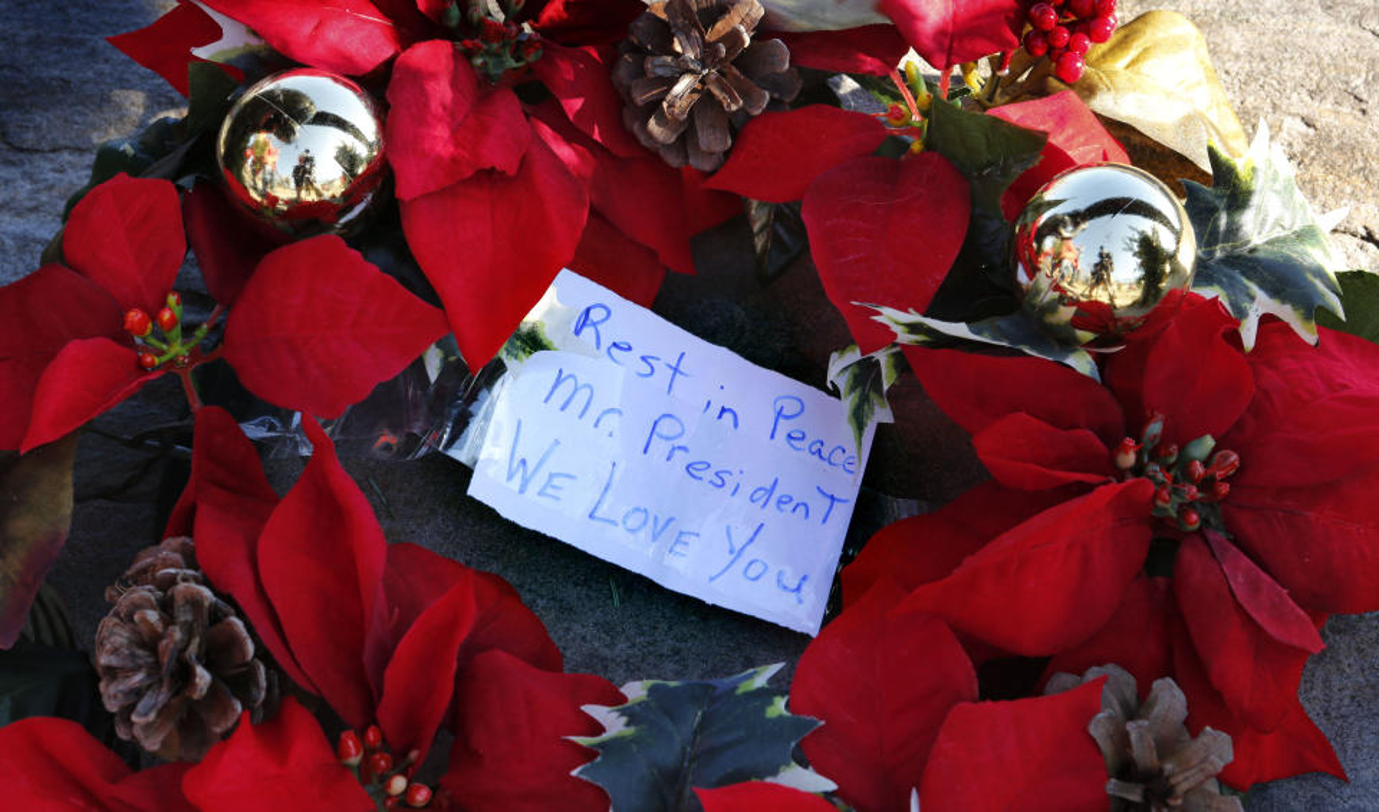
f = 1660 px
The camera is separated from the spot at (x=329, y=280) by 20.0 in.
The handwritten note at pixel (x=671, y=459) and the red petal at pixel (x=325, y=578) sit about 5.4 in from each other.
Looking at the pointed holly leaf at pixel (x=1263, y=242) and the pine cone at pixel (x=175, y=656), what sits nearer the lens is the pine cone.
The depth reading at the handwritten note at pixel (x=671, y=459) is 22.7 in.
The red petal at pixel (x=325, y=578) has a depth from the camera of 19.2 in.
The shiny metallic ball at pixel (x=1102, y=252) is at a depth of 20.4 in.
